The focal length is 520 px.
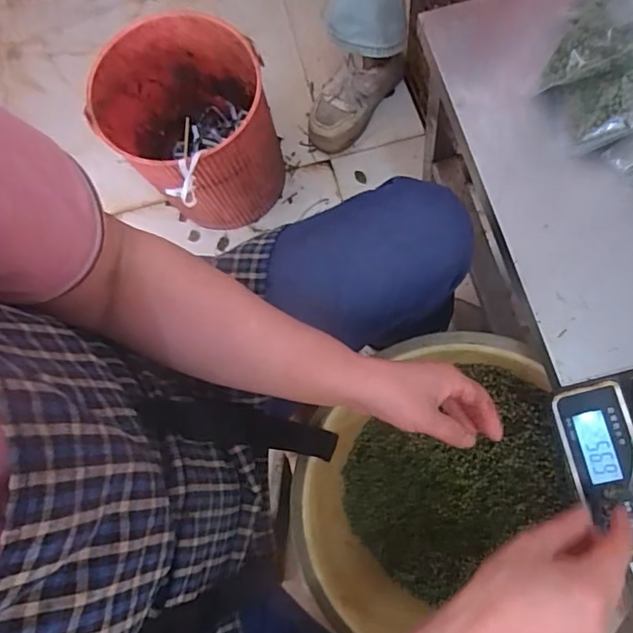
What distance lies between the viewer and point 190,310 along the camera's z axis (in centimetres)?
40.6

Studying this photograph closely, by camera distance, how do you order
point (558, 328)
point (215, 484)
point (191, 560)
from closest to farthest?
point (191, 560) → point (215, 484) → point (558, 328)

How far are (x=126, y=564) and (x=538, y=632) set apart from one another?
0.819ft

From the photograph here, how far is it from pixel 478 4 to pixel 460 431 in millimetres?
489

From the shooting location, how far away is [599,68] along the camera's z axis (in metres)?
0.486

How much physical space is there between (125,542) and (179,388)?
0.638 ft

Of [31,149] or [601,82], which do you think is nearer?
[31,149]

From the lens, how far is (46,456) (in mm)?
221

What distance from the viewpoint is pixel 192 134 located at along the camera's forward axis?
110.7cm

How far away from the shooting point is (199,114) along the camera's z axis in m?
1.091

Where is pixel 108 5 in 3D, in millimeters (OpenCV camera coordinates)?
(-453, -697, 1286)

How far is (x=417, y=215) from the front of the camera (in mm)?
461

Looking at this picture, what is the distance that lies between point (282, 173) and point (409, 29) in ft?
1.190

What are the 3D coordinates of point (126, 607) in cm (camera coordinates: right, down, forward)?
(-9.2, 14.5, 26.8)

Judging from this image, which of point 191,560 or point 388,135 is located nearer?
point 191,560

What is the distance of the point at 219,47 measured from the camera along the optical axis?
0.916 m

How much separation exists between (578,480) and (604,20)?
0.428 metres

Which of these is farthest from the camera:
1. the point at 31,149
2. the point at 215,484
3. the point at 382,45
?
the point at 382,45

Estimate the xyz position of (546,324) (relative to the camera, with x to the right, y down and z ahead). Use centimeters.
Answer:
(22.3, 0.8, 47.2)

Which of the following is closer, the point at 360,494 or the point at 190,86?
the point at 360,494

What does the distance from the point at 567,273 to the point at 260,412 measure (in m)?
0.328

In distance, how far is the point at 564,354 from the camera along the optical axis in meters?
0.469

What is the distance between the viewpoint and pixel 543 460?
564 mm
